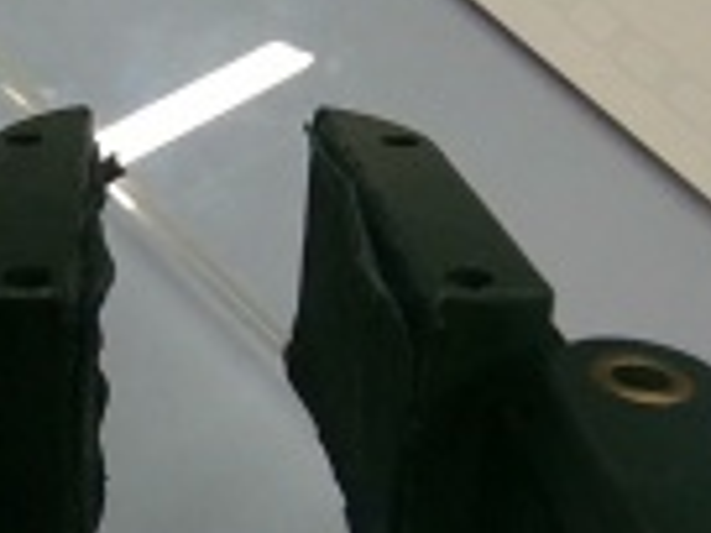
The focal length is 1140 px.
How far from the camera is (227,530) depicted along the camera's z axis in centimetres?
13.4

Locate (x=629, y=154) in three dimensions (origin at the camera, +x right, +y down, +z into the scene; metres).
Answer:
(0.041, -0.017, 0.186)

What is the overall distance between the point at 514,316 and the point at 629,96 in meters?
0.115

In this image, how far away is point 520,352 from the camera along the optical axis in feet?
0.278

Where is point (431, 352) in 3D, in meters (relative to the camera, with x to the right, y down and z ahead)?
(0.005, 0.006, 0.083)

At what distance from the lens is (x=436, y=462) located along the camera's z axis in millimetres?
86

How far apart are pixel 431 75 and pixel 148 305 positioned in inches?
2.46

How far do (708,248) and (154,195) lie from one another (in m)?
0.084

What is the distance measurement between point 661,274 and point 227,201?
6.5cm

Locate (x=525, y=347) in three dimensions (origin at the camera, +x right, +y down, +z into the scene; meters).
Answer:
(0.012, 0.006, 0.085)

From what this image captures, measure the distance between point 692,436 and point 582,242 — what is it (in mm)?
99

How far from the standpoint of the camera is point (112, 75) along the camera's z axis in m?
0.159

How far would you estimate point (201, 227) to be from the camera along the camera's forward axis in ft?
0.498

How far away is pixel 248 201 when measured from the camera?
6.18 inches

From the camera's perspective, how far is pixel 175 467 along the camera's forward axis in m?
0.135

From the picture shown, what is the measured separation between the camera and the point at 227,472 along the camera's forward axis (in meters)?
0.137

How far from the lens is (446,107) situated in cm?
17.8
